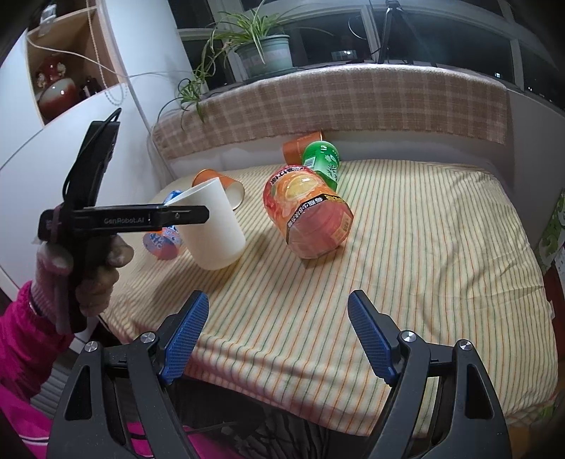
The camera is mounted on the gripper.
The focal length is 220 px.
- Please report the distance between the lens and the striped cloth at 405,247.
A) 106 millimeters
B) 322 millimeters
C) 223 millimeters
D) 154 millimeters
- C
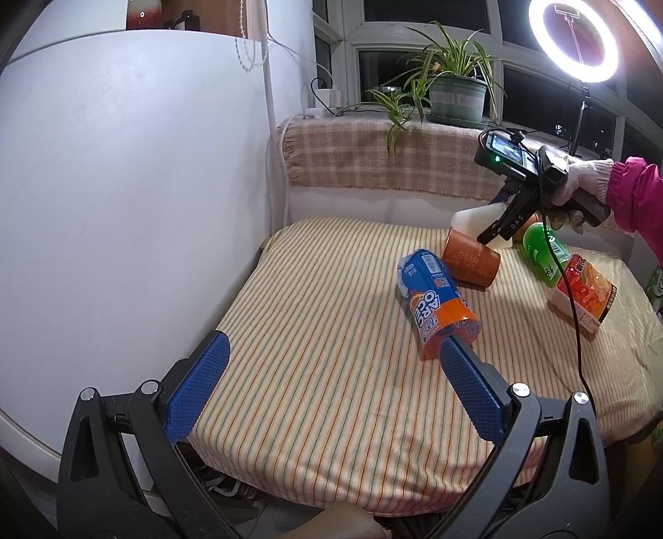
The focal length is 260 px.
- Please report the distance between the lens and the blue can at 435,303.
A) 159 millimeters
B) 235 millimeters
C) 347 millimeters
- B
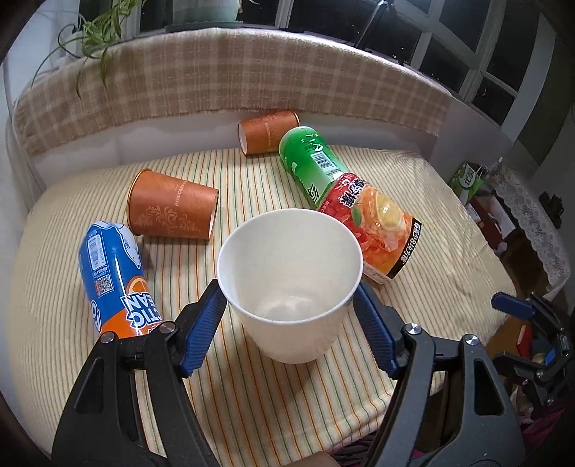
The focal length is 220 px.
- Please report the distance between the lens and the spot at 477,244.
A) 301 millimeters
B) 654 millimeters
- A
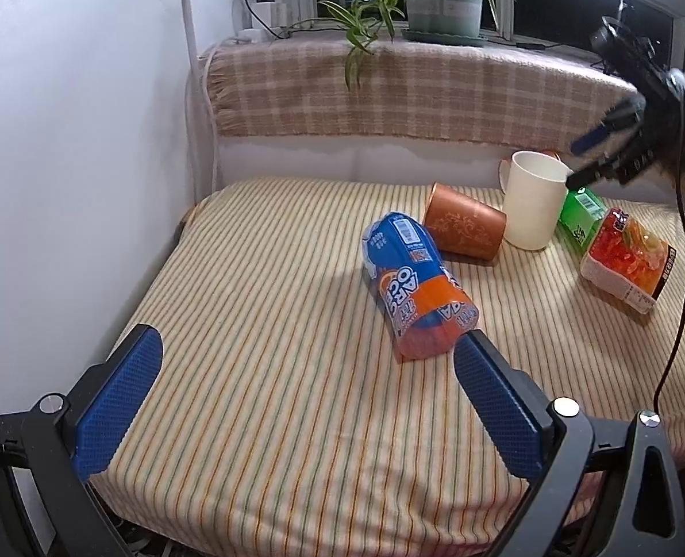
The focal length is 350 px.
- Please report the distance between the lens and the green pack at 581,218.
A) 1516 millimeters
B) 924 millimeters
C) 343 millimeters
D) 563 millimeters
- C
